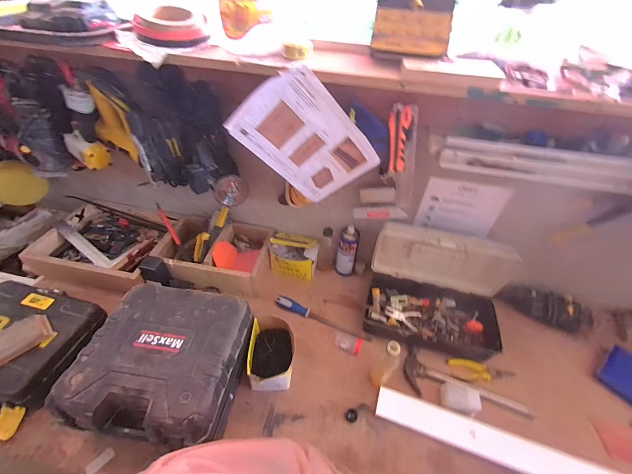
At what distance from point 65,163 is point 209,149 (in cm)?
50.7

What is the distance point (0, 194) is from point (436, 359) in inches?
61.77

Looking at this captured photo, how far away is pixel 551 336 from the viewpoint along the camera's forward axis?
0.87 meters

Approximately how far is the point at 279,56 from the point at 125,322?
2.266 feet

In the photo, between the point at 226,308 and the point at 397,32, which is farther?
the point at 226,308

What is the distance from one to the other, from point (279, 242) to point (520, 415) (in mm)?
801

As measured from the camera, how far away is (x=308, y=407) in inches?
28.65

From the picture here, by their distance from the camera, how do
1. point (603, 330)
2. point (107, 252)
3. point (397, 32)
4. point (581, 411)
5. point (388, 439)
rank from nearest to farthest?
point (397, 32)
point (388, 439)
point (581, 411)
point (603, 330)
point (107, 252)

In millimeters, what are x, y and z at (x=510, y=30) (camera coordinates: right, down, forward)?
(388, -412, 577)

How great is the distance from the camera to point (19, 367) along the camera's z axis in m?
0.69

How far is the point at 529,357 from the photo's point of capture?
85.0 centimetres

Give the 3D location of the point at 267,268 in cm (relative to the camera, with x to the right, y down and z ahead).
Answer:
(-17.1, 11.0, 100.8)

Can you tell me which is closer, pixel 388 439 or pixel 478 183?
pixel 388 439

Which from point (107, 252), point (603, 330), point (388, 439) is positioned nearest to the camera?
point (388, 439)

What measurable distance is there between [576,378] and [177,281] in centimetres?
120.6

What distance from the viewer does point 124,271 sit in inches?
37.50

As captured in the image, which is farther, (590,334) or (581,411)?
(590,334)

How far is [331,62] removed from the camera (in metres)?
0.63

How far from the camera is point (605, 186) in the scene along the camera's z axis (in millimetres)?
600

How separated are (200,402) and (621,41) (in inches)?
42.28

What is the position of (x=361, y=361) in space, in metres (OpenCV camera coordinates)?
(0.126, 0.344, 0.795)

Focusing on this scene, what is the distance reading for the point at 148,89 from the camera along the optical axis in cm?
68.2

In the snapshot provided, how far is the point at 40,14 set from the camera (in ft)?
2.02
